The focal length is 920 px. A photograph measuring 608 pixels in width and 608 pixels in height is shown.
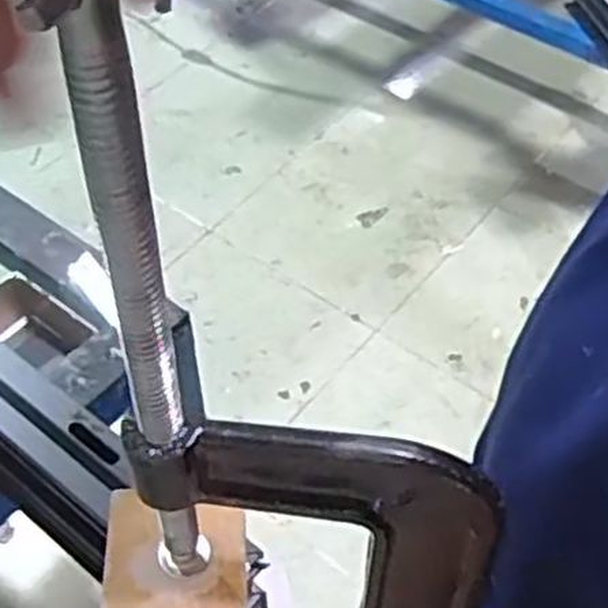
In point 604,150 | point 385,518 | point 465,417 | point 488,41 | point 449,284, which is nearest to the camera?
point 385,518

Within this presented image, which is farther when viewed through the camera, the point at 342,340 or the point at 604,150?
the point at 604,150

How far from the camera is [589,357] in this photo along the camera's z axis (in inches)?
12.13

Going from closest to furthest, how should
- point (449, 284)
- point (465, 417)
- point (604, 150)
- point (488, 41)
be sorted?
point (465, 417), point (449, 284), point (604, 150), point (488, 41)

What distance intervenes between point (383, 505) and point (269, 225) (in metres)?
1.477

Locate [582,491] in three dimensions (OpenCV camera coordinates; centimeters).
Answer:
(8.8, 5.9, 29.4)

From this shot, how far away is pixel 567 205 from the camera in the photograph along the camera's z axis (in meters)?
1.799

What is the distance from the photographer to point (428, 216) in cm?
181.0

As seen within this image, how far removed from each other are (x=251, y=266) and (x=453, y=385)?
17.41 inches

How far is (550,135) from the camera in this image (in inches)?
76.29

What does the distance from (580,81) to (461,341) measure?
2.679 ft

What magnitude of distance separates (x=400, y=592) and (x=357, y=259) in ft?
4.547

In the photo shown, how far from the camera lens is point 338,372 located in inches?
61.73

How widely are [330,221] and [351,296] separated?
19.1cm

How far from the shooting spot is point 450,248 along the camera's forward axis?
1.752 meters

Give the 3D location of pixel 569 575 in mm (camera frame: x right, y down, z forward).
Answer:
(93, 96, 326)

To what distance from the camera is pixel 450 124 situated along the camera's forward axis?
2014 mm

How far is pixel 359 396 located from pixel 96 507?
1116 mm

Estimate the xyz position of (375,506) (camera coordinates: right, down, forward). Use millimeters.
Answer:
(25, 72, 327)

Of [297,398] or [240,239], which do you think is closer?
[297,398]

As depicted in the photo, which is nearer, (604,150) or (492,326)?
(492,326)

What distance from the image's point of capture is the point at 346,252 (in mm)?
1756

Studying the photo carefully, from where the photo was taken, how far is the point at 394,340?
161.7cm
